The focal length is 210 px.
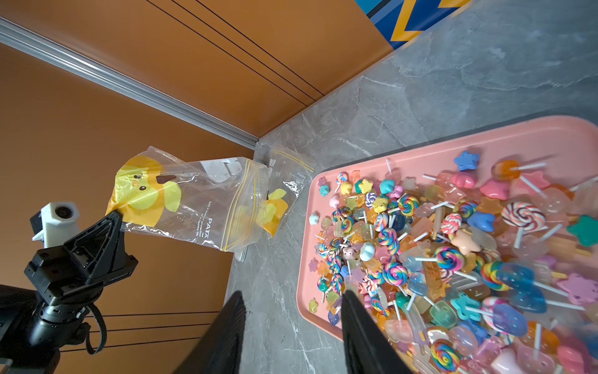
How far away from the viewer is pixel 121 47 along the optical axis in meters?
0.54

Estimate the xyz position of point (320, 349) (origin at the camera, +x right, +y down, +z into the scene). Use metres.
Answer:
(0.049, 0.265, 0.358)

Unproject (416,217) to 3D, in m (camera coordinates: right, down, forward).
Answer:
(0.162, 0.042, 0.274)

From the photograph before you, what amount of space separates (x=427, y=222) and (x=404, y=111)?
0.19 meters

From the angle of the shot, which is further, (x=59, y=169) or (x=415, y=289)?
(x=59, y=169)

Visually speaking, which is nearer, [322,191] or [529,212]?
[529,212]

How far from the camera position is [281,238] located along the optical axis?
0.54 metres

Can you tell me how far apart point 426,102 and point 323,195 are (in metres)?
0.23

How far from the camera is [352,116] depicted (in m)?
0.45

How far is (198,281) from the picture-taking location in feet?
2.32

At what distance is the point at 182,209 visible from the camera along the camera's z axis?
337 mm

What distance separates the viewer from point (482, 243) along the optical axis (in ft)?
0.68

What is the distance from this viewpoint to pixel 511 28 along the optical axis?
10.30 inches

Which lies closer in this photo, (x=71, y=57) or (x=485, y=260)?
(x=485, y=260)

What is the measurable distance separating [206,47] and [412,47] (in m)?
0.45

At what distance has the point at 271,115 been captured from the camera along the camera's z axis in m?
0.73

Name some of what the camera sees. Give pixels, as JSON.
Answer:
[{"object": "ziploc bag", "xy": [201, 203]}]

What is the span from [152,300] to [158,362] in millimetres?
173
